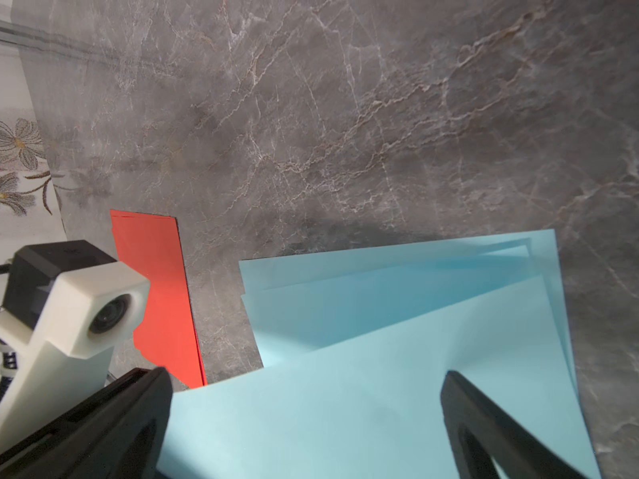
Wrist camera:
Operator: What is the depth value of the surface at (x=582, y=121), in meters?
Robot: 0.095 m
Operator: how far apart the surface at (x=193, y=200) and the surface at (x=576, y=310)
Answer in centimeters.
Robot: 25.4 cm
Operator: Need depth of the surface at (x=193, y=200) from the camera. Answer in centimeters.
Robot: 23.8 cm
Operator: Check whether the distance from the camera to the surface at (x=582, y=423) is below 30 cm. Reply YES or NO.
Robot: YES
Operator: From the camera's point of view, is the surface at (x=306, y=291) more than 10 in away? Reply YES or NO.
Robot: NO
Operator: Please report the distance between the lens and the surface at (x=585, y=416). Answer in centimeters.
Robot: 11.2 cm
